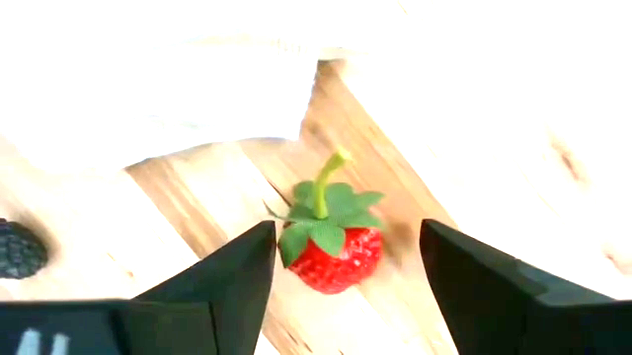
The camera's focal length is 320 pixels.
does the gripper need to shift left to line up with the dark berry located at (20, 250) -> Yes
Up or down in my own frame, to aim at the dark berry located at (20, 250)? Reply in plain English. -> I'd say down.
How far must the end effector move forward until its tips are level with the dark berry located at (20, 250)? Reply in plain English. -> Looks like 1.3 cm.
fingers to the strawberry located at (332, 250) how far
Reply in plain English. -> 1.8 cm, roughly.
